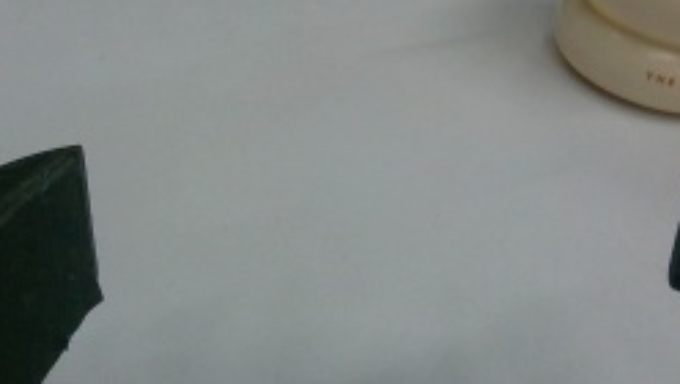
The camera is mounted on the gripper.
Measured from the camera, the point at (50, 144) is 229 mm away.
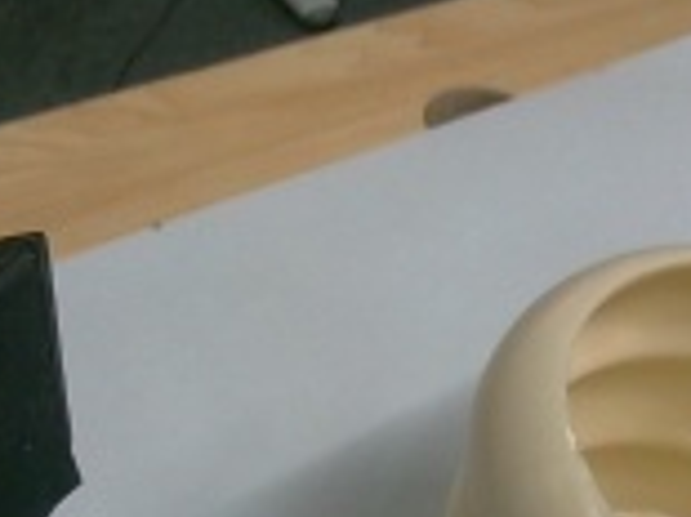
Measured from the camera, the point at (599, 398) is 206 mm away.
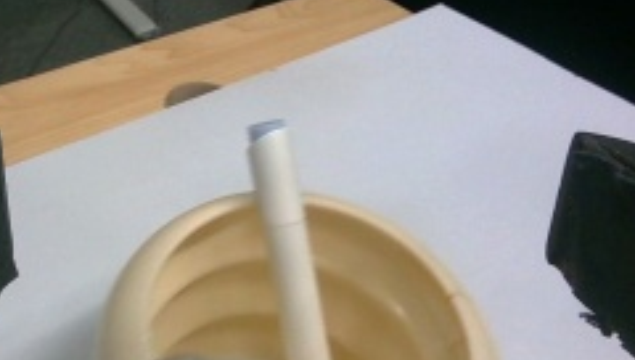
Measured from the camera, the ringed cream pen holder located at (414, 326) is 181 mm away.
